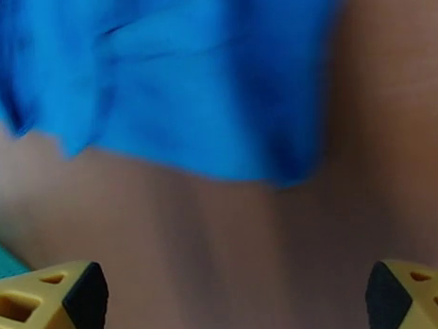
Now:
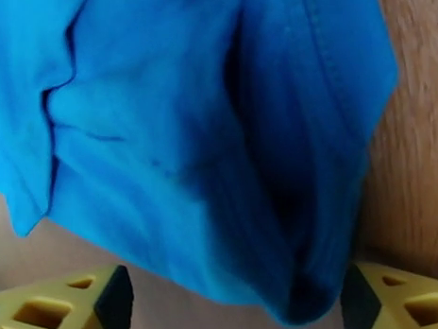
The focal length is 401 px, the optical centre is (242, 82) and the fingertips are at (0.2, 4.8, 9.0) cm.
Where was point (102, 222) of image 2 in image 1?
[147, 132]
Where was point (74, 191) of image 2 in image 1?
[124, 111]
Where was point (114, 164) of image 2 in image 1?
[167, 76]
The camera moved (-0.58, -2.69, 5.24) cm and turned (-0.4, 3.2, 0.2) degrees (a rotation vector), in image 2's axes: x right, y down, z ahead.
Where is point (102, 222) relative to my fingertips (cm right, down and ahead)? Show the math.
Same point in image 1: (147, 132)
Lens distortion: too large to triangulate
Depth by eye ≈ 12.4 cm
Right of the camera ≈ -4.8 cm
Down from the camera ≈ 4.8 cm
Offset = (right, down, depth) - fingertips = (-4.8, 4.8, 12.4) - (0.2, 4.8, 9.0) = (-5.0, 0.0, 3.4) cm
Would the fingertips close on that exact spot? no
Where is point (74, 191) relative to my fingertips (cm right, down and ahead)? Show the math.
Same point in image 1: (124, 111)
Lens distortion: too large to triangulate
Depth by eye ≈ 13.2 cm
Right of the camera ≈ -6.1 cm
Down from the camera ≈ 4.0 cm
Offset = (right, down, depth) - fingertips = (-6.1, 4.0, 13.2) - (0.2, 4.8, 9.0) = (-6.3, -0.8, 4.2) cm
Would the fingertips close on that exact spot? no
